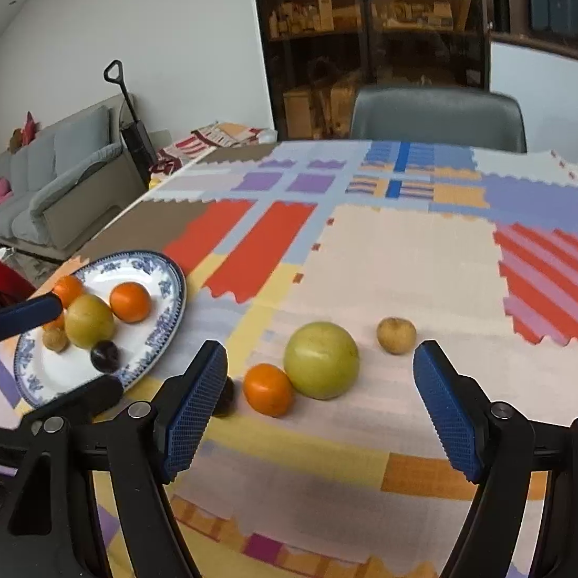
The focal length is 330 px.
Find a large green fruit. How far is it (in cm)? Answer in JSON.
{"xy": [322, 355], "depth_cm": 18.0}
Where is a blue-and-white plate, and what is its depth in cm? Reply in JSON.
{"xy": [150, 341], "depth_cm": 23.5}
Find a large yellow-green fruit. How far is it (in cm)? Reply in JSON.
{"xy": [89, 318], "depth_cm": 21.7}
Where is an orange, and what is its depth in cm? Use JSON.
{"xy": [267, 386], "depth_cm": 17.9}
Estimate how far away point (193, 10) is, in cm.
125.7
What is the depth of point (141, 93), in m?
1.648
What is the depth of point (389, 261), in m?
0.302
